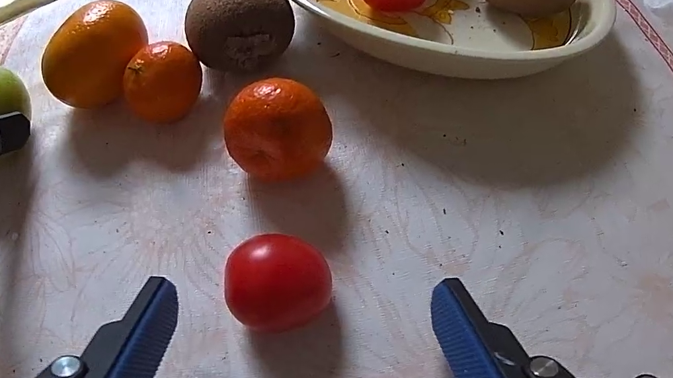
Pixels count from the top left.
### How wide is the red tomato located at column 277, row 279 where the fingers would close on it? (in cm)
I'd say 3.2 centimeters.

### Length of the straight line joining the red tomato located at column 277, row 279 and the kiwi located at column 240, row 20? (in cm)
Estimated: 11.0 centimeters.

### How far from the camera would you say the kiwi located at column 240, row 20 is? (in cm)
Looks like 16.2 centimeters.

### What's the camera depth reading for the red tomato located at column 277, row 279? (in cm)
The camera is 11.4 centimeters from the red tomato located at column 277, row 279.

